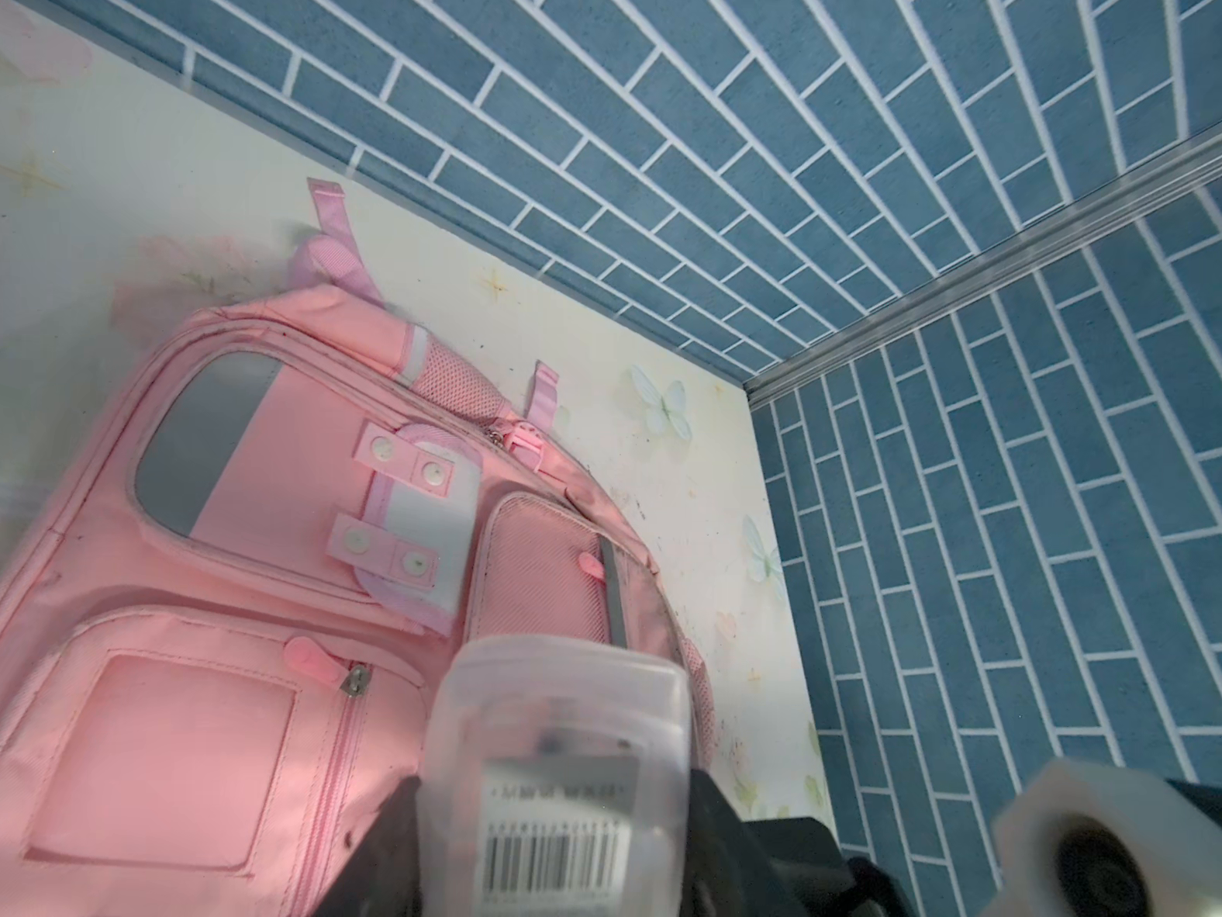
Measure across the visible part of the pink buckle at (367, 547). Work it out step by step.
Actual size ≈ 5.9 cm
Opposite edges: (331, 533), (435, 574)
Apparent size = √((435 - 331)² + (574 - 533)²) = 112 px
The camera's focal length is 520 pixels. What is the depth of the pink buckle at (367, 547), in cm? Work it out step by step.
Depth = focal length × actual size / apparent size = 520 × 5.9 / 112 = 27.4 cm
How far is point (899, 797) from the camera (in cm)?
61.2
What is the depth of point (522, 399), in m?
0.494
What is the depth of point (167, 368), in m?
0.267
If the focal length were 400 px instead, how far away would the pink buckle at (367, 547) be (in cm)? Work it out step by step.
Depth = focal length × actual size / apparent size = 400 × 5.9 / 112 = 21.1 cm
